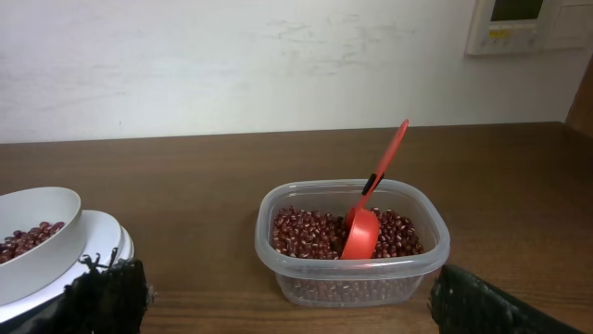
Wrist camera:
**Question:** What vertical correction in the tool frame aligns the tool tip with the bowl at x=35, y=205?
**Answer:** Down: 0.093m.

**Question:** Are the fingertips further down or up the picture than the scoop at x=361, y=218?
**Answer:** Down.

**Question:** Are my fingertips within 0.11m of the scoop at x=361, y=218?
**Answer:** No.

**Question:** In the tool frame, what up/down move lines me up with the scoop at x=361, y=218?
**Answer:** Down: 0.085m.

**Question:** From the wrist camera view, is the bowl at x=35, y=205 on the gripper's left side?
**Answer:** Yes.

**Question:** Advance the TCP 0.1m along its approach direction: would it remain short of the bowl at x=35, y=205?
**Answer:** Yes.

